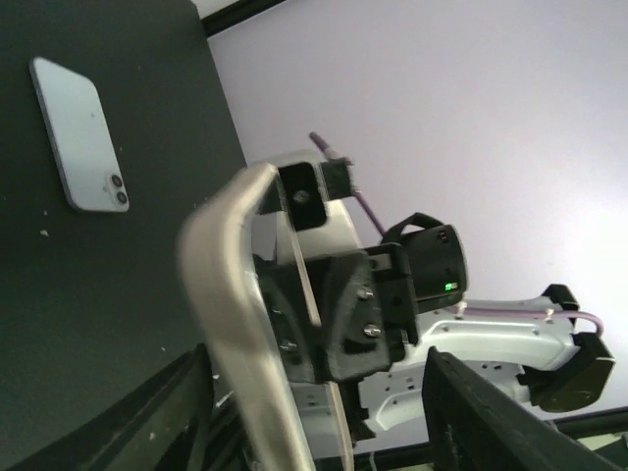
Q: After going 20cm forward, am I still short of the phone?
A: yes
Q: Which way should the end effector shift to line up with the phone, left or right?
A: left
Q: Seen from my wrist camera, is the phone above or below my line, and how far? Use centimeters. Just the number. Positive means up.
A: 0.3
